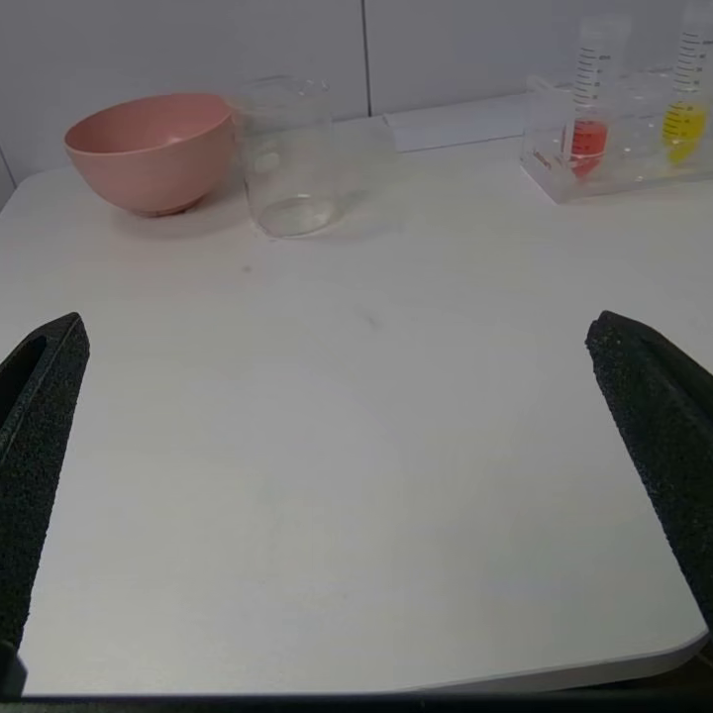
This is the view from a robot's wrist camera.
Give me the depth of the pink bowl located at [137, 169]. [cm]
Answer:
Around 50.1 centimetres.
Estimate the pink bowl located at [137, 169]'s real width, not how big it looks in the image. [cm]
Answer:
I'd estimate 12.9 centimetres.
